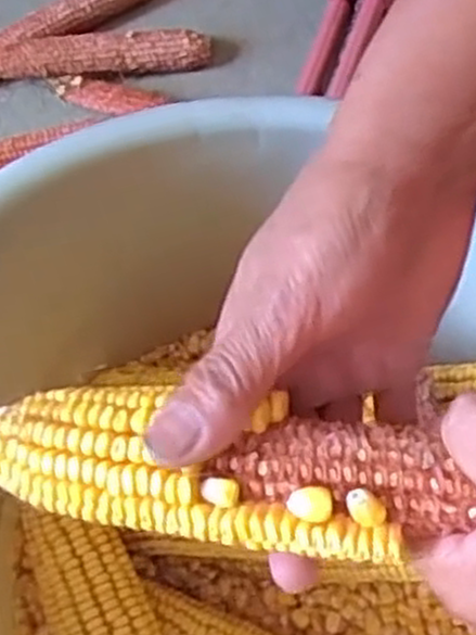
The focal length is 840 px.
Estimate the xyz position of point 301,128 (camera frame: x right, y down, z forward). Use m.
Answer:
(0.028, -0.082, 0.362)

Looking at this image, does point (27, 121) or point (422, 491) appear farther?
point (27, 121)

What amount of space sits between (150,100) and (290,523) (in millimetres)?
546

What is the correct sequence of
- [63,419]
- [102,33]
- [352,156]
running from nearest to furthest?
[352,156], [63,419], [102,33]

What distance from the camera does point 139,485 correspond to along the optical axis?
0.27m

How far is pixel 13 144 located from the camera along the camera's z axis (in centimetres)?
68.5

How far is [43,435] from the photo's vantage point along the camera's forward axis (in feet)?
0.92

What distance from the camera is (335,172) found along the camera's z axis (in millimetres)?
257

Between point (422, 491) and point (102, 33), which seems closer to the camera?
point (422, 491)

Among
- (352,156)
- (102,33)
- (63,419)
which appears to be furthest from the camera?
(102,33)

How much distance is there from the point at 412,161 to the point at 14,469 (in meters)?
0.16

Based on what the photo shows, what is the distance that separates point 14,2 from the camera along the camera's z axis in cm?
79.2

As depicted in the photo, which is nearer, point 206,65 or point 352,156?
point 352,156

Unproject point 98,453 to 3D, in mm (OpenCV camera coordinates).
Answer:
(-44, 43, 273)

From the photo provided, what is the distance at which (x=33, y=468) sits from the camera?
28.1 cm

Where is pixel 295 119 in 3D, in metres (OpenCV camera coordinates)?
(0.025, -0.086, 0.360)

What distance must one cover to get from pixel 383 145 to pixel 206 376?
8.8 centimetres

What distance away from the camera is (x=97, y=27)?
74.6 cm

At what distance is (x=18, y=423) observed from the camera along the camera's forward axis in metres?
0.29

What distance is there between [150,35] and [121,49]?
2.7 centimetres

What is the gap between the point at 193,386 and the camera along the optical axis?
260 mm

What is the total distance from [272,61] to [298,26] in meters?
0.05
